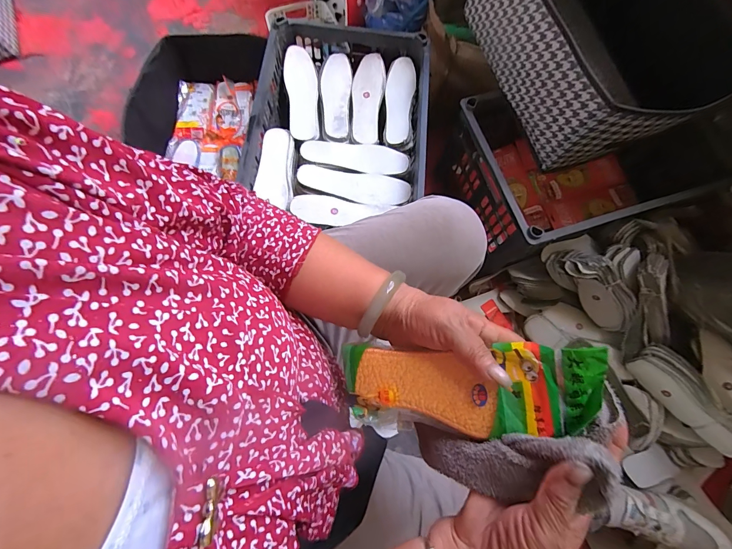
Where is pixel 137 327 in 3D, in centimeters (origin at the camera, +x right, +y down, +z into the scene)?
(-11.5, 2.7, 17.2)

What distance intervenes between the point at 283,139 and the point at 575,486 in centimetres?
71.0

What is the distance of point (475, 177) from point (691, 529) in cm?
77.0

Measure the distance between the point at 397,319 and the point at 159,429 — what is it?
0.635 feet

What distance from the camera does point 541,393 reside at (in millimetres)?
258

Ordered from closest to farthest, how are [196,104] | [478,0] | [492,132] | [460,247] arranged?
1. [460,247]
2. [478,0]
3. [492,132]
4. [196,104]

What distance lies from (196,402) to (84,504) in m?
0.055

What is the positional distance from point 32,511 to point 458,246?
1.300ft

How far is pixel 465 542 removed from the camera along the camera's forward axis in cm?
25.1

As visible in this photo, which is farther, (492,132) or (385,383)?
(492,132)

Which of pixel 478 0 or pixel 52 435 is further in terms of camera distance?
pixel 478 0

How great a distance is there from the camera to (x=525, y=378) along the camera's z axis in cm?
26.4

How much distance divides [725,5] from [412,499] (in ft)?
3.375

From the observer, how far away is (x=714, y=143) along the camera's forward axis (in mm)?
742

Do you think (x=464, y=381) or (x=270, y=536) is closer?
(x=270, y=536)

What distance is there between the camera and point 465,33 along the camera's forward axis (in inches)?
33.70

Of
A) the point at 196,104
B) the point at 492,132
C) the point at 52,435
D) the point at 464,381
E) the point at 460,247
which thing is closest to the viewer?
the point at 52,435

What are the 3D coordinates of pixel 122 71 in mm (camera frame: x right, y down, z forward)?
(-771, -641, 1077)

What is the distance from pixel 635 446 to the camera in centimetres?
73.3

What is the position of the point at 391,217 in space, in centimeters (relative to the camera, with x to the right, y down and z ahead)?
(3.3, -7.2, 43.5)

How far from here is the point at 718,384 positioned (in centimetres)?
71.7

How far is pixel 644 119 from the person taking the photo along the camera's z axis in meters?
0.531

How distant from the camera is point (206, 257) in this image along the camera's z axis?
0.237 m
